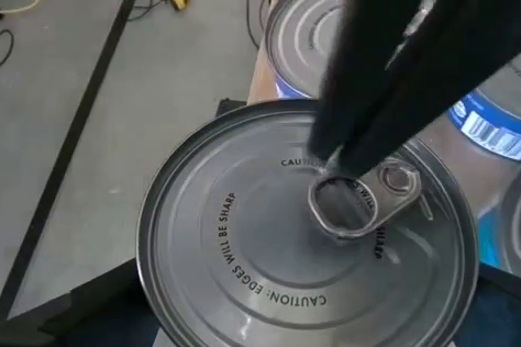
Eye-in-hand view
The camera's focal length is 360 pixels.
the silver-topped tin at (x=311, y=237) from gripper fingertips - 0.03 meters.
